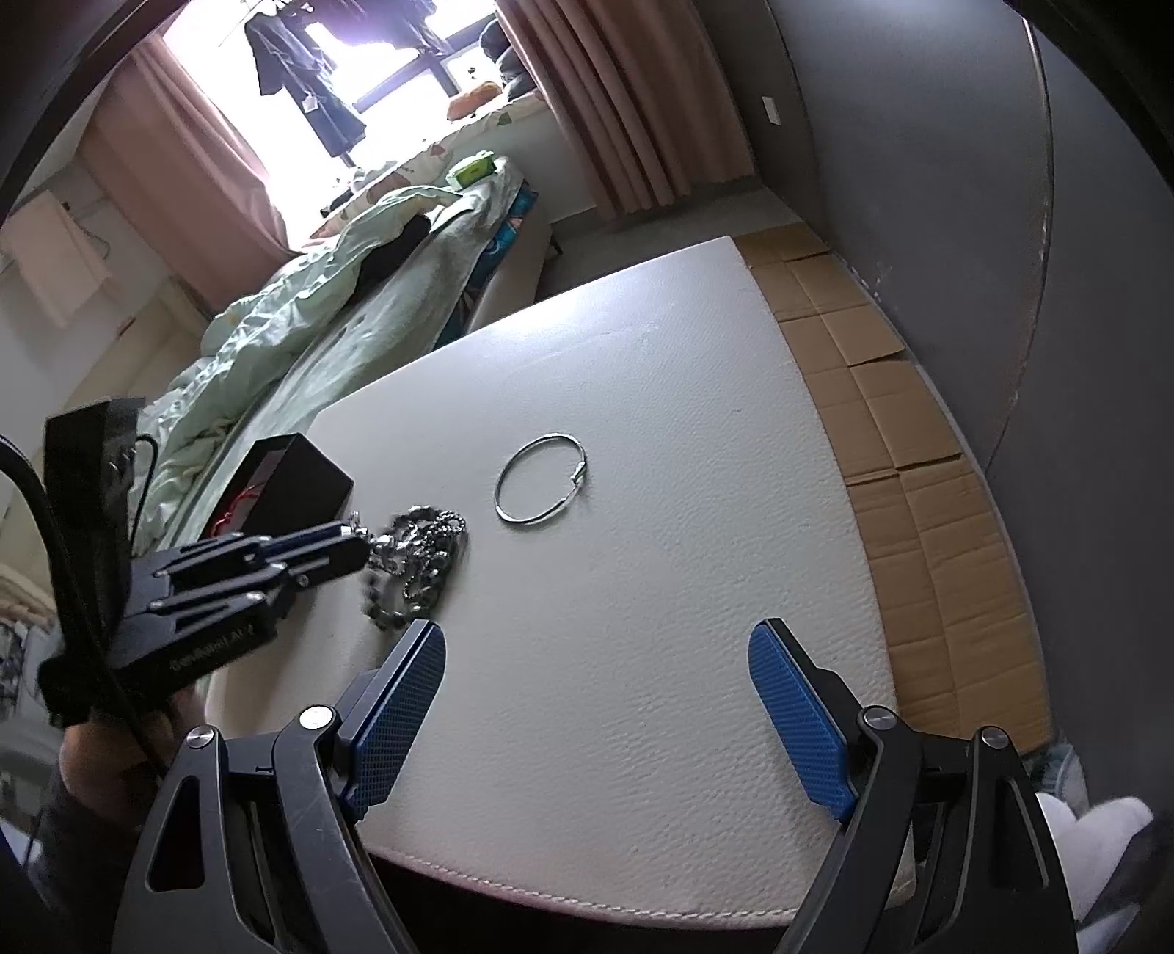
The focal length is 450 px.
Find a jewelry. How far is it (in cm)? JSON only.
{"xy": [548, 439], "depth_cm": 22.3}
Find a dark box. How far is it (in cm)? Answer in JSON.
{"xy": [283, 488], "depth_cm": 24.5}
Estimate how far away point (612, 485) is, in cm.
18.7
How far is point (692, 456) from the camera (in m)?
0.18
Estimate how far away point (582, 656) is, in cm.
14.9
